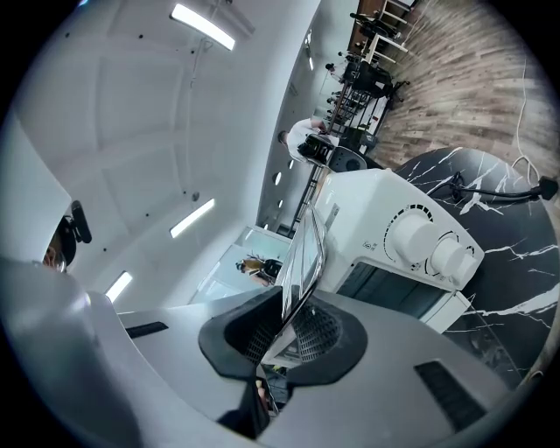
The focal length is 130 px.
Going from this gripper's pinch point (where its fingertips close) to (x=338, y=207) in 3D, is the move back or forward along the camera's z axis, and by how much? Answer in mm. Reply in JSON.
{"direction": "forward", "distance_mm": 35}

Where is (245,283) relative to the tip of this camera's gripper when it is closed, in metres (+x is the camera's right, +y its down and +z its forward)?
(-0.920, 1.334, 2.730)

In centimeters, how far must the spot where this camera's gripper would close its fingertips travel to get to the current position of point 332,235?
7.3

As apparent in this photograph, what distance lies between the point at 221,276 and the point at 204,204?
5.526ft

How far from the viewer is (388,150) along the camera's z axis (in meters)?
1.591

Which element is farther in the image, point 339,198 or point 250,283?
point 250,283

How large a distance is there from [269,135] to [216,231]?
2.968 metres

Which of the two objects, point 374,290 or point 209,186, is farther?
point 209,186

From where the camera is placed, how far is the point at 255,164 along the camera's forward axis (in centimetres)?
313.5

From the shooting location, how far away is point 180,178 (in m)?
2.477

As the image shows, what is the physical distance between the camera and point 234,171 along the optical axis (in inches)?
129.11

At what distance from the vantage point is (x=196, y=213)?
2.359 metres

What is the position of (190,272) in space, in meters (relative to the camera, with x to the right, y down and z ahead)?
(-2.280, 1.185, 2.662)

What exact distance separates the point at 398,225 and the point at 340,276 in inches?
2.58

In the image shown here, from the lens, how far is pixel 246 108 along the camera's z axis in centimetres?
232.0

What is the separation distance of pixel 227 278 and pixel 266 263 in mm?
1619

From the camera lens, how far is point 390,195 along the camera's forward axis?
8.0 cm

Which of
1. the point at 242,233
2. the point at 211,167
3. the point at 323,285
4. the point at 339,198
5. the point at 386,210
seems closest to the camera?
the point at 386,210

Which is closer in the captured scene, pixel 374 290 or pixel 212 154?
pixel 374 290

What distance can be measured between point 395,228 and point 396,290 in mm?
270

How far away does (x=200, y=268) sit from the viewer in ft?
9.233

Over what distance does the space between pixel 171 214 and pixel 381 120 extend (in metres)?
4.915

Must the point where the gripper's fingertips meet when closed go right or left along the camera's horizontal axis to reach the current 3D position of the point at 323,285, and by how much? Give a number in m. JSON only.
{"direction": "right", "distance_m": 0.045}

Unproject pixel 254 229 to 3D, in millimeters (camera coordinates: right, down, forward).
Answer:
(-1008, 211, 4185)

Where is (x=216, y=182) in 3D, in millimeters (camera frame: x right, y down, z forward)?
(-1926, -1139, 3365)

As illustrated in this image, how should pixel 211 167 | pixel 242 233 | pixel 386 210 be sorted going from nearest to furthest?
1. pixel 386 210
2. pixel 211 167
3. pixel 242 233

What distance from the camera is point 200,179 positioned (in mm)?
2887
